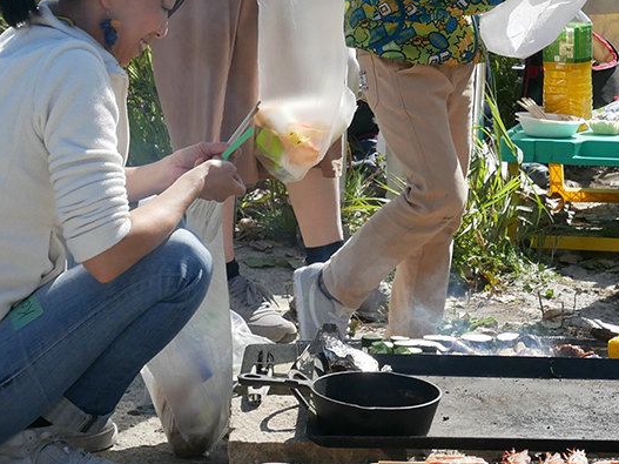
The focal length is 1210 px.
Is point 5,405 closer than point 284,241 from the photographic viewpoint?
Yes

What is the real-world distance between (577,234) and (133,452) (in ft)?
8.51

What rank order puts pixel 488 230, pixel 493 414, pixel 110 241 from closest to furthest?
1. pixel 110 241
2. pixel 493 414
3. pixel 488 230

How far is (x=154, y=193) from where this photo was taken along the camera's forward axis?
3.16 metres

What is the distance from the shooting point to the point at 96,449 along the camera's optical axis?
3.23 metres

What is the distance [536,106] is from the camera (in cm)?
510

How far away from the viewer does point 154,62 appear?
13.6 ft

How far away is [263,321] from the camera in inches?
160

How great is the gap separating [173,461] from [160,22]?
1.15m

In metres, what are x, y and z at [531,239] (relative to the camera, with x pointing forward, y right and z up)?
(5.02, 0.92, -0.03)

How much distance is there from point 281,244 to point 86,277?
2.45 meters

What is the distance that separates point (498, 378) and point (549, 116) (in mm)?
2020

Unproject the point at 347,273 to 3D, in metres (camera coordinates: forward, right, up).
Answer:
(3.68, 0.11, -0.12)

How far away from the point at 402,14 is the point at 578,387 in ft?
3.76

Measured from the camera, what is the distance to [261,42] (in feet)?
12.4

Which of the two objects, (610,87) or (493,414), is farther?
(610,87)

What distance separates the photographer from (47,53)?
8.57 ft

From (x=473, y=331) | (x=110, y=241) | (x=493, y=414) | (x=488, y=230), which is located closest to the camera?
(x=110, y=241)

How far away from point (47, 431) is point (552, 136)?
2.79 meters

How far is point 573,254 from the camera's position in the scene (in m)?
5.11

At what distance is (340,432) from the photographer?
112 inches

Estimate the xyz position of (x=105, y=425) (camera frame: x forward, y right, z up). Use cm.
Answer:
(322, -54, -51)

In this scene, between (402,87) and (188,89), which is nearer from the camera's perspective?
(402,87)
